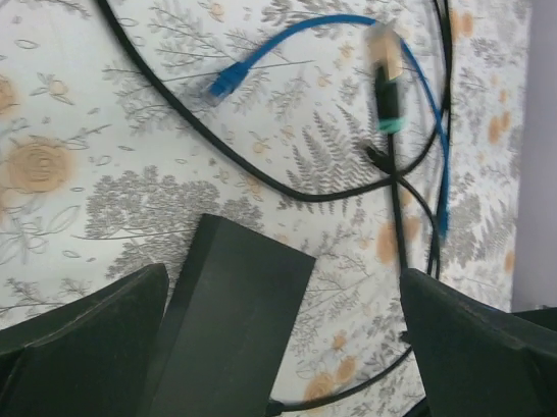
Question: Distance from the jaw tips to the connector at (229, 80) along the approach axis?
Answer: 16 cm

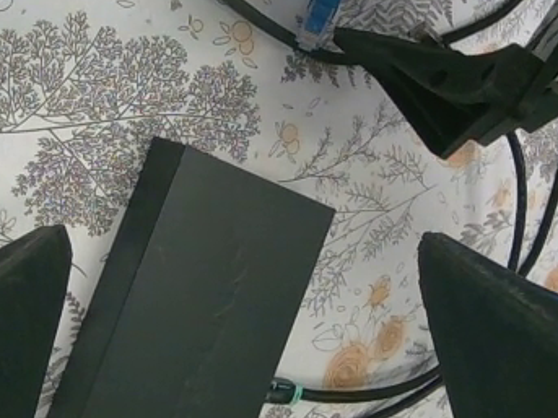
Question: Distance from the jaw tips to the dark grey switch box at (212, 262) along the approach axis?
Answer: 6 cm

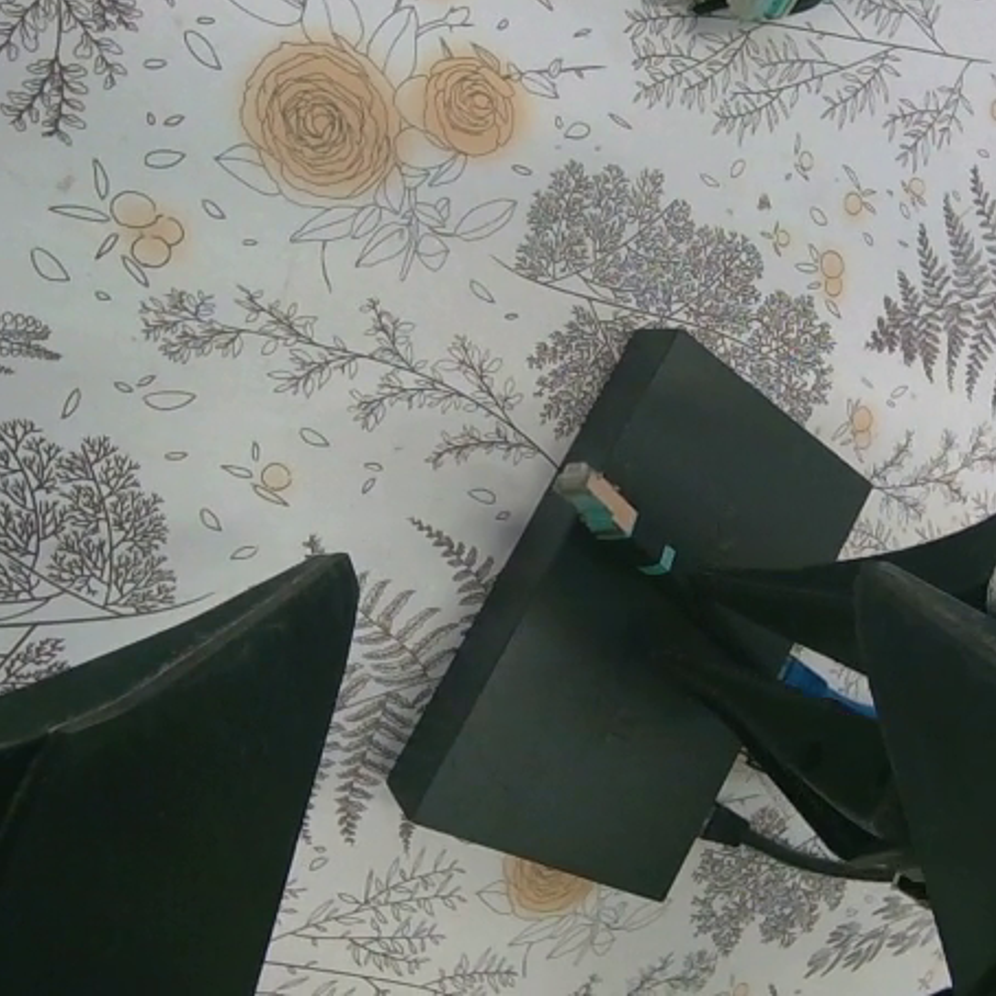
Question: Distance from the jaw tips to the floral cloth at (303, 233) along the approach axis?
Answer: 11 cm

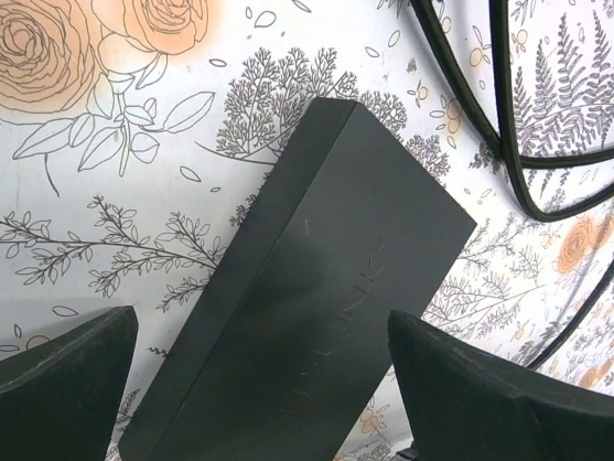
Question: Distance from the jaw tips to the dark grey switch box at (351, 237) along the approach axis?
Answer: 3 cm

